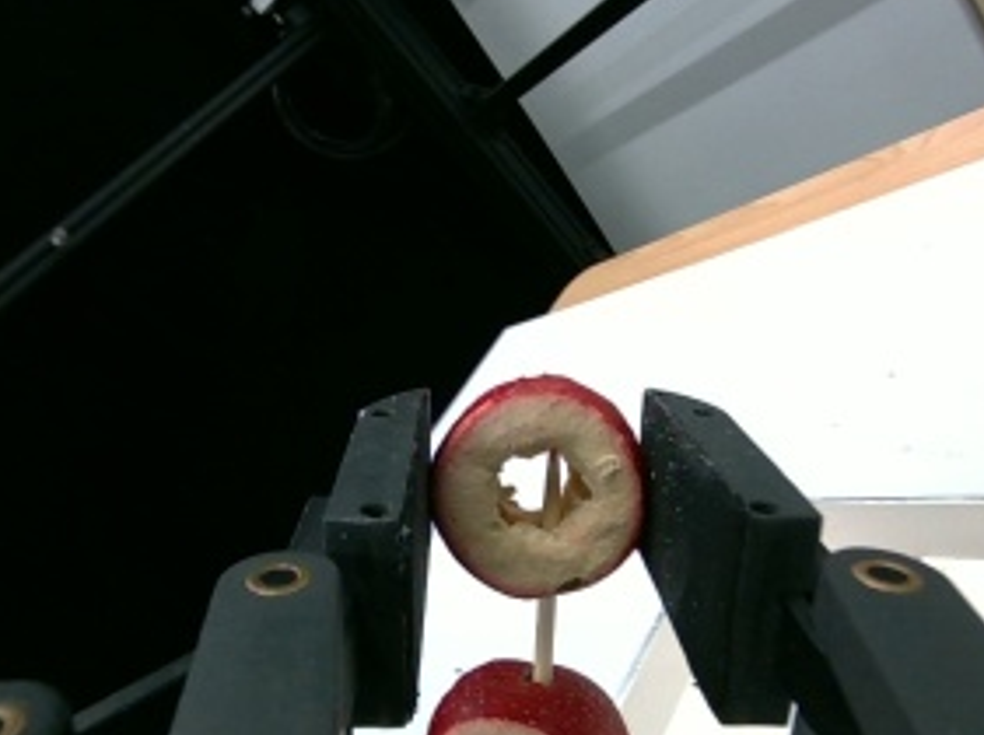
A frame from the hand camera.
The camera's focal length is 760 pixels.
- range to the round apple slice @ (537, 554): 9 cm
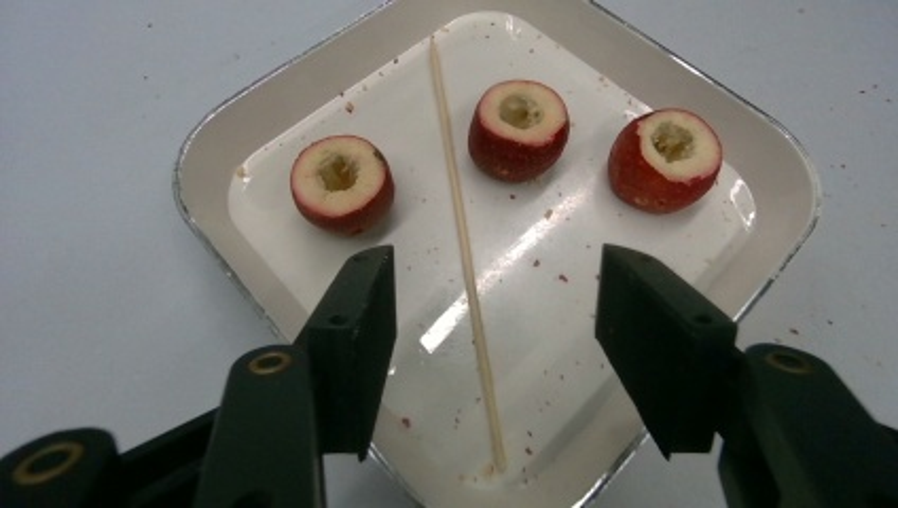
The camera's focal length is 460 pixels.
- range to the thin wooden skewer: 13 cm
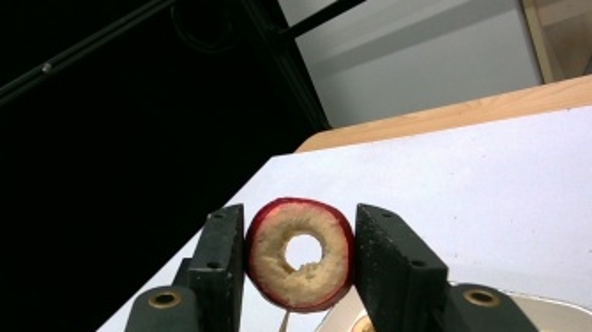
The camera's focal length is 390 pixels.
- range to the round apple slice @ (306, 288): 8 cm
